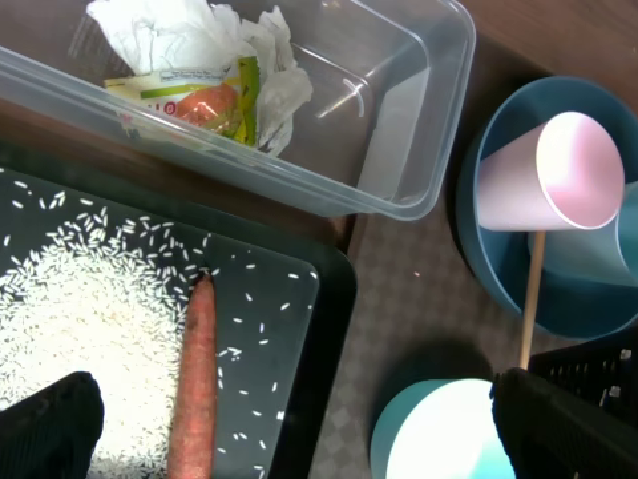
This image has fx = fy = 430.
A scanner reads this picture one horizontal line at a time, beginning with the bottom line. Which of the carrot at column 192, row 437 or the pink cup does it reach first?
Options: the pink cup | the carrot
the carrot
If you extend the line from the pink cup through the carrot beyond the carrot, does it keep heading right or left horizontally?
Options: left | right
left
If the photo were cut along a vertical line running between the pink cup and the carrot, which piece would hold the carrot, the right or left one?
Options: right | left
left
